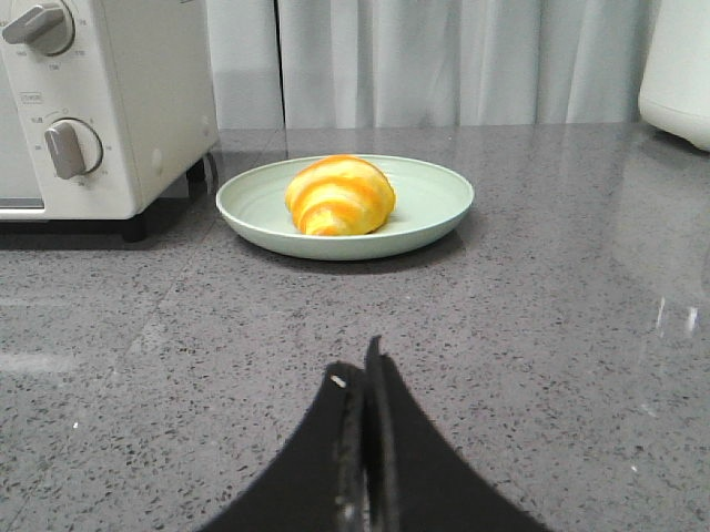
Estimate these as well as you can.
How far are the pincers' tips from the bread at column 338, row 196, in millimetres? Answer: That's about 270 millimetres.
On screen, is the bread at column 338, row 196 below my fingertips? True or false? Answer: False.
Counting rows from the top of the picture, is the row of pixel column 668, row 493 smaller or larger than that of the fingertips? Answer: The row number is larger for pixel column 668, row 493.
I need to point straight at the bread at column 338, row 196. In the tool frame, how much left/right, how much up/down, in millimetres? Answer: To center the bread at column 338, row 196 on the tool axis, the gripper moves 14 millimetres left and 25 millimetres down.
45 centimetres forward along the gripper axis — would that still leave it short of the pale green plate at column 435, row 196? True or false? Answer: false
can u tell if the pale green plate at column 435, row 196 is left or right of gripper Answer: For the pale green plate at column 435, row 196, it's right.
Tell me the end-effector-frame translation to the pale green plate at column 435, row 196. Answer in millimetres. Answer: Go 64 millimetres right, 44 millimetres down and 343 millimetres forward.
